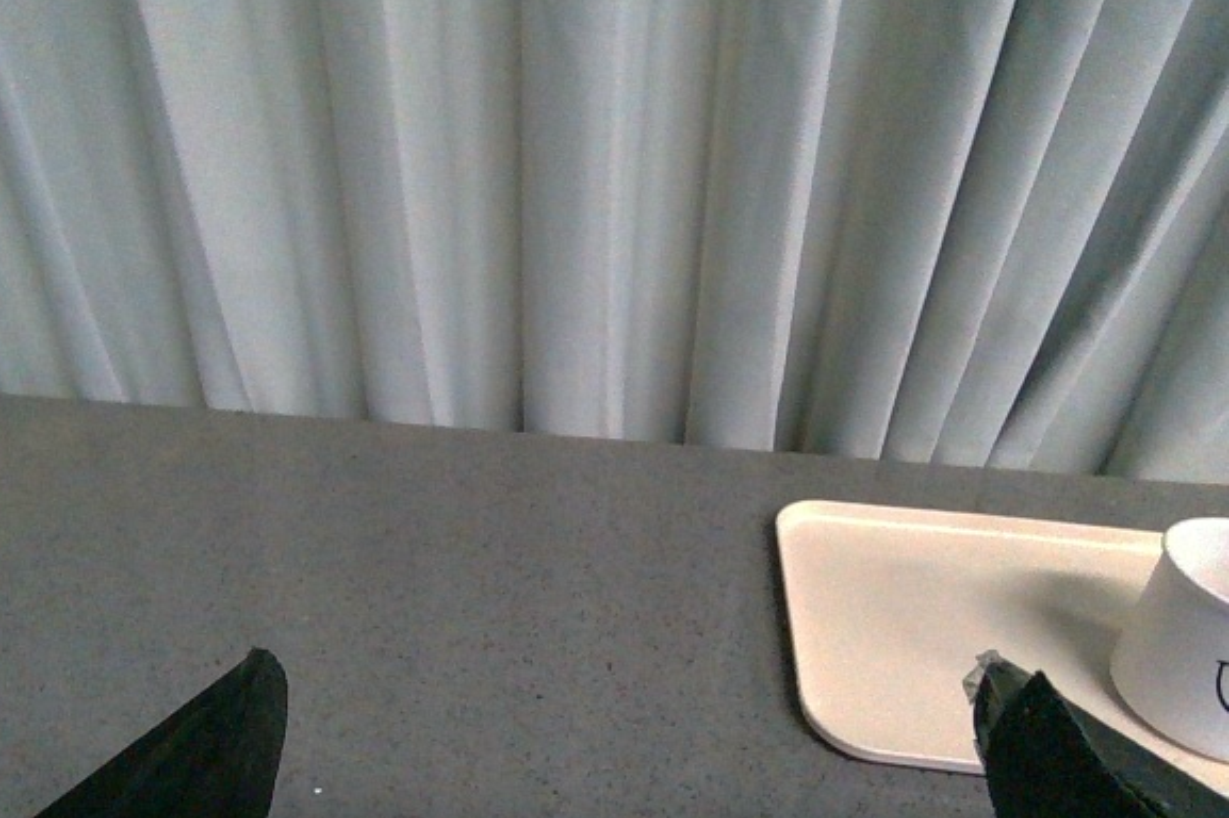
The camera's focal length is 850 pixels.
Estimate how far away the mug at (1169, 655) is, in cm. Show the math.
Real span ≈ 9.9 cm
Endpoints: (1169, 529), (1169, 740)
Apparent span = 740 - 529 = 211 px
Distance from the camera = focal length * real span / apparent span = 850 * 9.9 / 211 = 39.9 cm
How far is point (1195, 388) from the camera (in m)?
0.60
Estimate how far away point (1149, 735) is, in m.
0.40
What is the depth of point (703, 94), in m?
0.55
